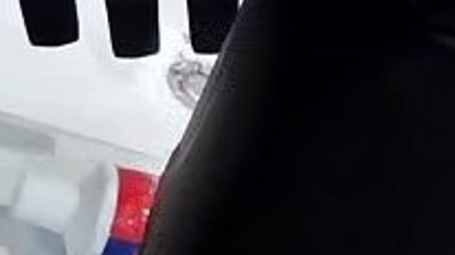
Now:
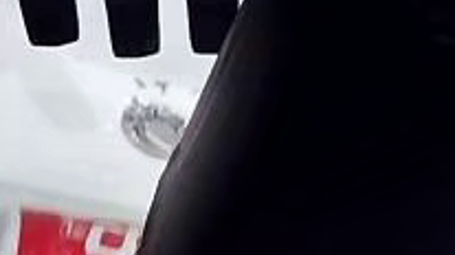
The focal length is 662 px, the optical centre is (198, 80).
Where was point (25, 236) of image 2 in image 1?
[123, 192]
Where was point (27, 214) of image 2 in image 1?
[124, 173]
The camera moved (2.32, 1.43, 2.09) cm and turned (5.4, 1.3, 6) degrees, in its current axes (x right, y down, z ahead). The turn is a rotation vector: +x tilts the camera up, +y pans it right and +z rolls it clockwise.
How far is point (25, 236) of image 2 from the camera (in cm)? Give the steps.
Match in image 1: (123, 192)
Lens distortion: small
Without the rotation = (123, 192) rotated by (-5.4, -1.3, -6) degrees = (122, 266)
Shift in x = 122 - 25 = 97 px
Pixels from centre = 122 - 198 = -76 px
Depth = (focal length * move right - pixels from centre * move ahead) / shift = (662 * 2.32 - (-76) * 2.09) / 97 = (1535.84 - (-158.84)) / 97 = 1694.68 / 97 = 17.5 cm
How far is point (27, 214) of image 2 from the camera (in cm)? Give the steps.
Match in image 1: (124, 173)
Lens distortion: small
Without the rotation = (124, 173) rotated by (-5.4, -1.3, -6) degrees = (121, 246)
Shift in x = 121 - 27 = 94 px
Pixels from centre = 121 - 198 = -77 px
Depth = (focal length * move right - pixels from centre * move ahead) / shift = (662 * 2.32 - (-77) * 2.09) / 94 = (1535.84 - (-160.93)) / 94 = 1696.77 / 94 = 18.1 cm
